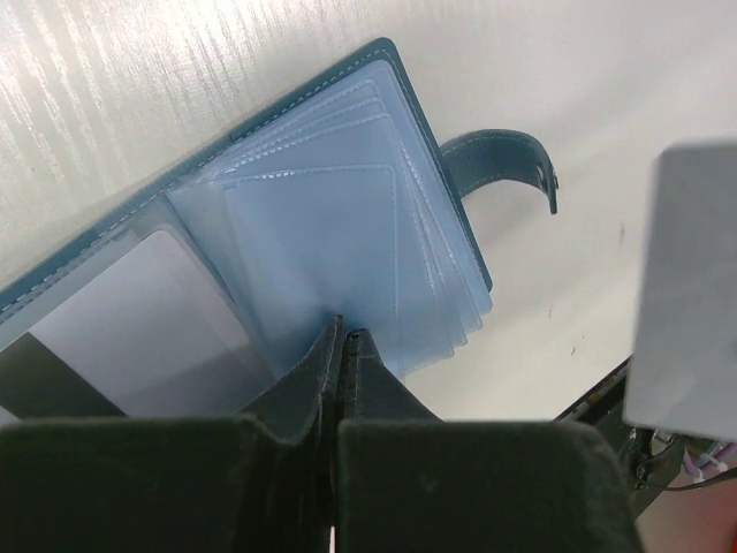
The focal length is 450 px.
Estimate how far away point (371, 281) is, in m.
0.152
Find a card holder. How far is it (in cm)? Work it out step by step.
Position in the image: (320, 212)
Endpoints: (105, 397), (511, 131)
Size in pixels = √((511 - 105)² + (397 - 131)²) = 485 px
Physical size ≈ 16.1 cm
Depth = focal length × physical size / size in pixels = 450 × 16.1 / 485 = 14.9 cm
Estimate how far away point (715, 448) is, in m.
0.393
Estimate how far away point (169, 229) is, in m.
0.116
